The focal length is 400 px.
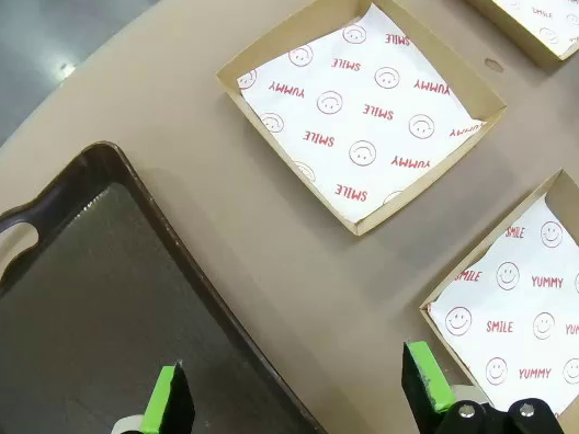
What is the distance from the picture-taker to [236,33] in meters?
0.291

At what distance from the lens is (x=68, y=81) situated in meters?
0.311

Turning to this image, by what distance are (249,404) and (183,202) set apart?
0.466ft

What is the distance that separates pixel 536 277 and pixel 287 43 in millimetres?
238

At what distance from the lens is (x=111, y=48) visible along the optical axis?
0.310 metres

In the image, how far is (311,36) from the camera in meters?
0.276

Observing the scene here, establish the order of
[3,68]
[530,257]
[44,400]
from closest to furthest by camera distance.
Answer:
[530,257] < [44,400] < [3,68]

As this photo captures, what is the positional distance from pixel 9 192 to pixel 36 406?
188 mm

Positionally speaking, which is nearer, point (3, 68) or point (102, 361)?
point (102, 361)

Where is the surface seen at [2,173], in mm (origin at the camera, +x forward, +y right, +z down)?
(304, -269, -43)

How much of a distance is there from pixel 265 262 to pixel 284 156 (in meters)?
0.068

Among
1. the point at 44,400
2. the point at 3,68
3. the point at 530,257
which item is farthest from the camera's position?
the point at 3,68

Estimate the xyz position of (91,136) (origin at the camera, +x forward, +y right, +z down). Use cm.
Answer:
(29.2, -16.1, -6.7)

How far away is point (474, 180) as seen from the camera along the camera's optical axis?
24.4 cm

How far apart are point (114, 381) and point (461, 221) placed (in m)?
0.260

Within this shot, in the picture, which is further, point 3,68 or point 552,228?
point 3,68

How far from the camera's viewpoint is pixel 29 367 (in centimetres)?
25.8

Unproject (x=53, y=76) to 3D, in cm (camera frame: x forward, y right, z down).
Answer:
(114.0, -81.1, -49.1)

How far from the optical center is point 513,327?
0.220m

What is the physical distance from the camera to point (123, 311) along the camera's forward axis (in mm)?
254

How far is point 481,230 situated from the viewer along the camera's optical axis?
0.776 ft

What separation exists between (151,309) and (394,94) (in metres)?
0.221

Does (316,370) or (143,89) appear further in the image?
(143,89)
